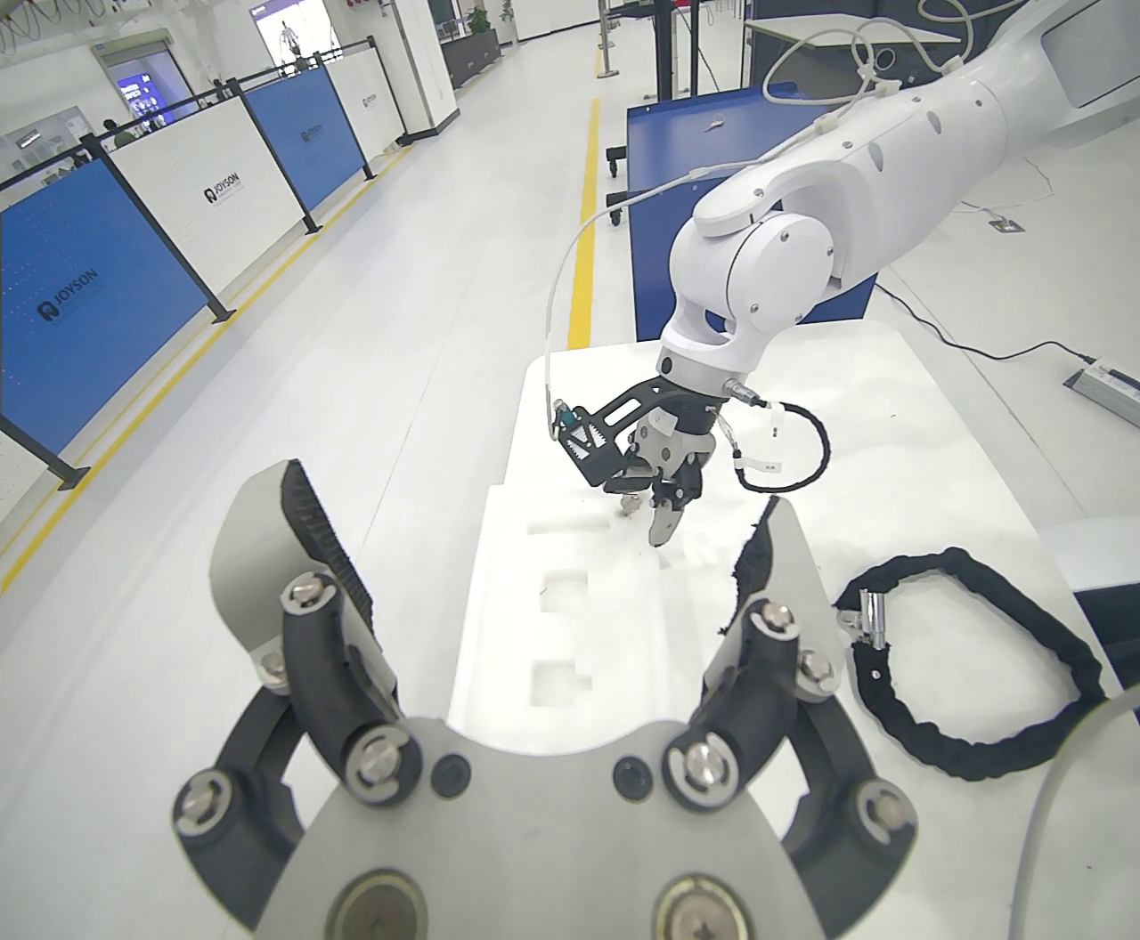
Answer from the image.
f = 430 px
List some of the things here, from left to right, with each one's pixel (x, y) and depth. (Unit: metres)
- display screen: [142, 94], 3.595 m
- white barrier panel: [208, 178], 2.677 m
- blue barrier panel: [302, 117], 3.487 m
- white barrier panel: [358, 78], 4.203 m
- small metal part: [384, 904], 0.046 m
- small metal part: [450, 777], 0.058 m
- green potted plant: [478, 21], 5.474 m
- small metal part: [630, 503], 0.486 m
- small metal part: [631, 775], 0.057 m
- small metal part: [697, 907], 0.045 m
- small metal part: [706, 775], 0.054 m
- small metal part: [812, 665], 0.078 m
- small metal part: [872, 604], 0.367 m

